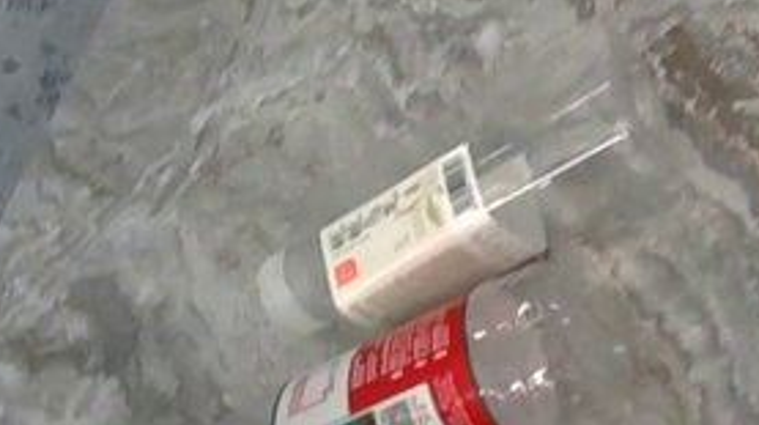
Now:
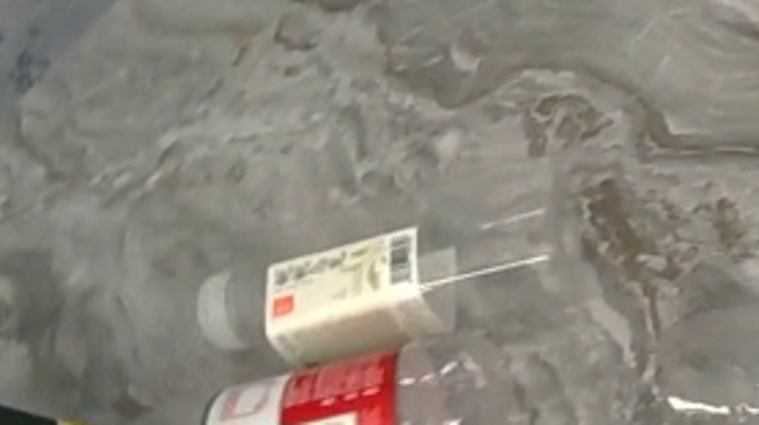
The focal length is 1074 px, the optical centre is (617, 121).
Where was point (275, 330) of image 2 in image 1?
[345, 299]
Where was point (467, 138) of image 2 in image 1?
[506, 26]
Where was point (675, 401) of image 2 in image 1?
out of view
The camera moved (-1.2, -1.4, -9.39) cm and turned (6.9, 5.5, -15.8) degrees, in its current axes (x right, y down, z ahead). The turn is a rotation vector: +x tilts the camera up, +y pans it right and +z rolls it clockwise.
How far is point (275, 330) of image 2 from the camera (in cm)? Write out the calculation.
Match in image 1: (345, 299)
Lens distortion: small
Corrected for the turn = (345, 299) rotated by (-6.9, -5.5, 15.8) degrees = (166, 340)
Parallax in x = 166 − 275 = -109 px
Pixels from centre = 166 − 617 = -451 px
Depth = (focal length × move right − pixels from centre × move ahead) ÷ parallax = (1074 × (-1.2) − (-451) × (-9.39)) ÷ (-109) = (-1288.8 − 4234.89) ÷ (-109) = -5523.69 ÷ (-109) = 50.7 cm
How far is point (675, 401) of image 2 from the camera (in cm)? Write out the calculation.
Match in image 1: out of view, so can't triangulate
Depth ≈ 48.1 cm
